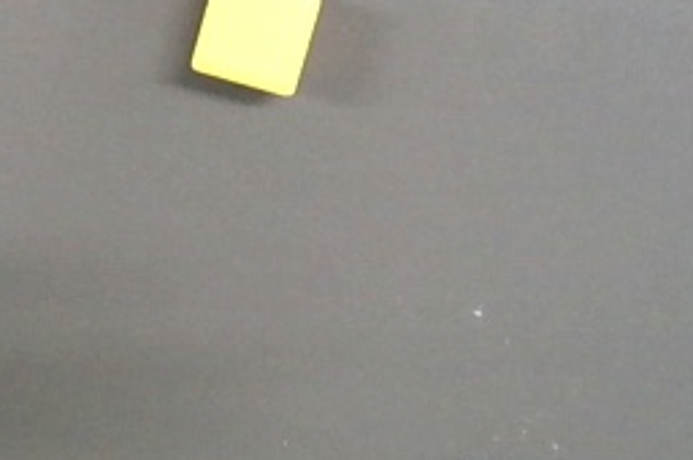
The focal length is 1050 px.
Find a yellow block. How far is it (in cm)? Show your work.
Location: (258, 20)
Endpoints: (203, 17), (307, 46)
Span in the image = √((307 − 203)² + (46 − 17)²) = 108 px
True span ≈ 5.0 cm
Depth = focal length × true span / span in the image = 1050 × 5.0 / 108 = 48.6 cm
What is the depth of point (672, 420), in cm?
55.8
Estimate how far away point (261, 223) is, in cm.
55.2
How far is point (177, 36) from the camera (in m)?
0.539
